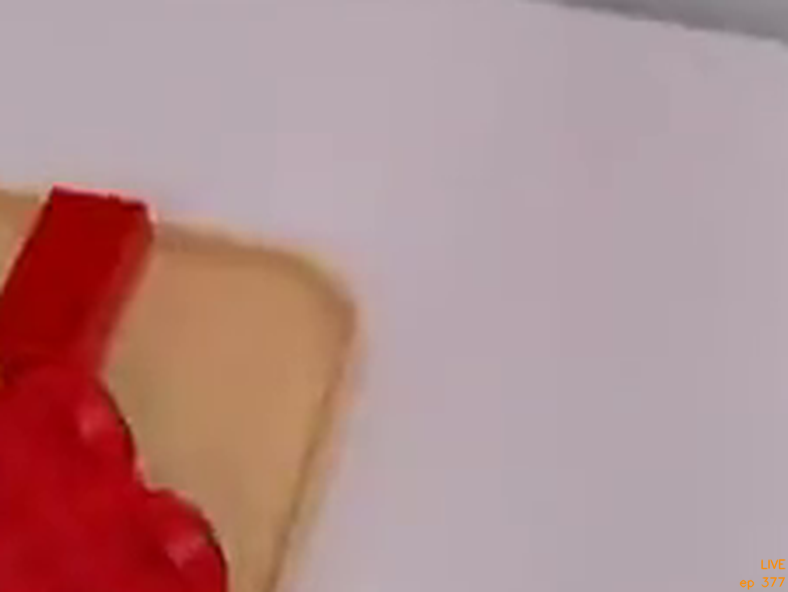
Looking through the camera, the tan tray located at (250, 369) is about 42 cm away.
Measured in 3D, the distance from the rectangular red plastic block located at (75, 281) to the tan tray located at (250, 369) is 6 cm.
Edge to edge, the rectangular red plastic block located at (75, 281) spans 4 cm.
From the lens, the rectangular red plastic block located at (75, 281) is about 42 cm away.
